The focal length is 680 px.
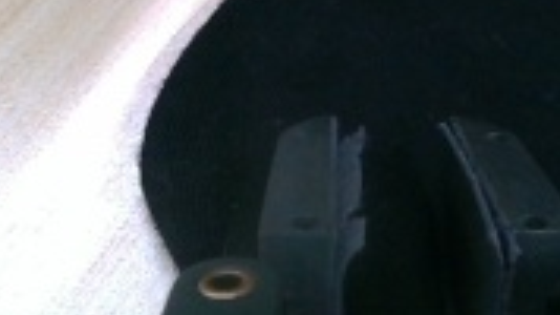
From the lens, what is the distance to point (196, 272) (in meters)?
0.07

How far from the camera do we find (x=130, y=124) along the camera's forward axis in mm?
113

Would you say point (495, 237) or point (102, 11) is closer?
point (495, 237)

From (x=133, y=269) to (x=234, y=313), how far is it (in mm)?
45

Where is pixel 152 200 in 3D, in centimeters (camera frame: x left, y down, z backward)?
(1.9, 0.6, -10.2)

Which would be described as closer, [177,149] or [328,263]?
[328,263]

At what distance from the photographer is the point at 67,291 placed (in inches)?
4.03

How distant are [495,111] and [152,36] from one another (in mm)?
60

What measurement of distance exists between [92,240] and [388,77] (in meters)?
0.05

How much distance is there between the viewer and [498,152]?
0.280ft

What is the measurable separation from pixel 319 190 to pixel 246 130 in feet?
0.08

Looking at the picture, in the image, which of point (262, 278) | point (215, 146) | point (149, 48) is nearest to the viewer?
point (262, 278)

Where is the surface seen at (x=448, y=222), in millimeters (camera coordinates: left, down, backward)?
(-23, 9, -90)

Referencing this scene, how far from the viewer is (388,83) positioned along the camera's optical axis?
0.10m

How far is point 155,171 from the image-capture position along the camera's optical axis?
0.10 metres

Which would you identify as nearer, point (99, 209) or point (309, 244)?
point (309, 244)

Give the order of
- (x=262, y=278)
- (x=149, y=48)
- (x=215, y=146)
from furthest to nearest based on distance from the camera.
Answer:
(x=149, y=48) → (x=215, y=146) → (x=262, y=278)

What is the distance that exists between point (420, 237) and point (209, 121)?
0.03 meters

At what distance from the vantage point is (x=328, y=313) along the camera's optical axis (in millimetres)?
71

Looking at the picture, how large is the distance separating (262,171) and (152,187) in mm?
18

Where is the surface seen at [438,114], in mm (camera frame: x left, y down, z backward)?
(-25, -7, -103)

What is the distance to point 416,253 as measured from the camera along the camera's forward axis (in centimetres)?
9.3

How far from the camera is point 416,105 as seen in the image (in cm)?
10.3
